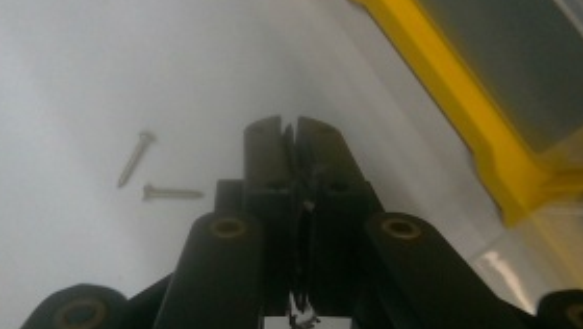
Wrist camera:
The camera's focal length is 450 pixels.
Work out how far the spot at [65, 86] is from the camera's viewpoint. Report lengths in centimeters. Tell me briefly.
The range from the camera to the spot at [65, 86] is 18.3 cm.
Need to know if the spot at [473, 323] is further from the camera than the spot at [119, 246]. Write 1 for yes and 0 for no.
0
what depth is the spot at [561, 128] at
Report lengths in centimeters. Tell me briefly.
From where the picture was taken, the spot at [561, 128] is about 16.1 cm away.
Along the viewing direction, how far away is the spot at [234, 59] (centimeters)? Tell me briefly.
In this image, the depth of the spot at [234, 59] is roughly 19.6 cm.
what depth is the spot at [169, 267] at
Report lengths in centimeters. Tell me briefly.
The distance between the lens and the spot at [169, 267] is 18.5 cm.
So how far away from us is the spot at [255, 36] in this picture (centimeters)? Tell me briefly.
Measured from the camera, the spot at [255, 36] is 19.8 cm away.
How far off is the spot at [234, 59] from the spot at [255, 36] (centimeters)? Tell me briefly.
The spot at [255, 36] and the spot at [234, 59] sit about 1.4 cm from each other.
